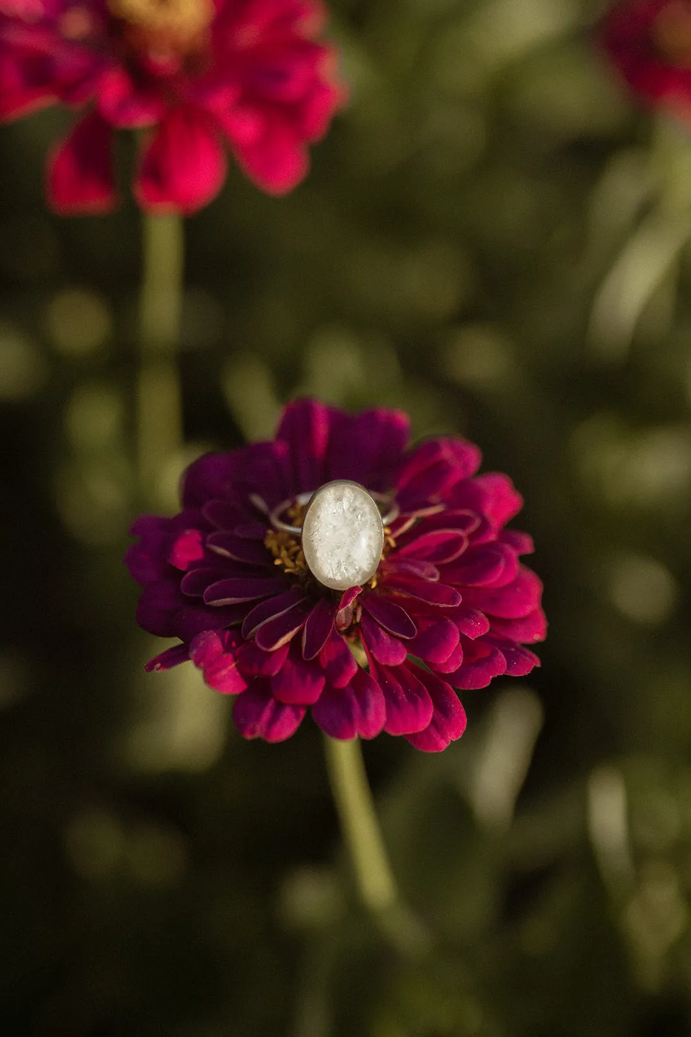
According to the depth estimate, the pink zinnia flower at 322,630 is 19.5 cm from the camera.
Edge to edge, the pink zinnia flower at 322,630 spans 6.1 cm.
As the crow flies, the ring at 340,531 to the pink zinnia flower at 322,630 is 1.4 cm.
